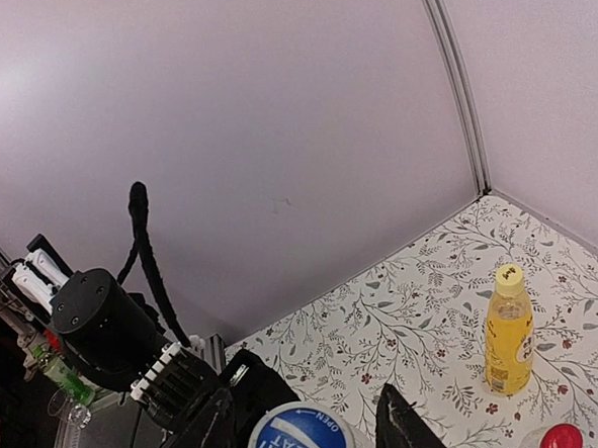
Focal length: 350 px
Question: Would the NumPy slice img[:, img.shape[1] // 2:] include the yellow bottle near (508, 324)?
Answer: yes

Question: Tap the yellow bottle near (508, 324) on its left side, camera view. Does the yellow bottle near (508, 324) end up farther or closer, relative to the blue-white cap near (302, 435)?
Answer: farther

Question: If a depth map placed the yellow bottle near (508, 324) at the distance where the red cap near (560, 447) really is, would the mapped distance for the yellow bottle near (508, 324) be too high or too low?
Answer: too low

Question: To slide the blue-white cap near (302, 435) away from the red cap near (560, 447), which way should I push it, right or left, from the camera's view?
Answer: left

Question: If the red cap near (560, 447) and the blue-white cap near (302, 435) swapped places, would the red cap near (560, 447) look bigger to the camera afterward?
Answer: yes

